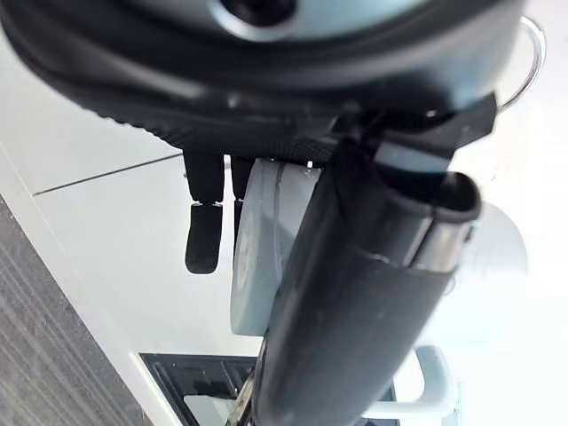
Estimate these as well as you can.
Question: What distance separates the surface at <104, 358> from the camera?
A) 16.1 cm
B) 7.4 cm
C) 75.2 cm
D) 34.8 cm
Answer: C) 75.2 cm

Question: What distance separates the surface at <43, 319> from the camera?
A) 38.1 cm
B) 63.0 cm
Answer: B) 63.0 cm

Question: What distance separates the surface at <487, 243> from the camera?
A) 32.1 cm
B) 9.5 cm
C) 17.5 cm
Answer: B) 9.5 cm

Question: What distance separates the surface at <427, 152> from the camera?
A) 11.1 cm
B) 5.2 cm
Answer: B) 5.2 cm

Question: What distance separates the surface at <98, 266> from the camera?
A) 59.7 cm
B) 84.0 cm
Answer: A) 59.7 cm

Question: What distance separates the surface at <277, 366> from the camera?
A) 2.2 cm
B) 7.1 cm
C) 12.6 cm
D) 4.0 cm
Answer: B) 7.1 cm

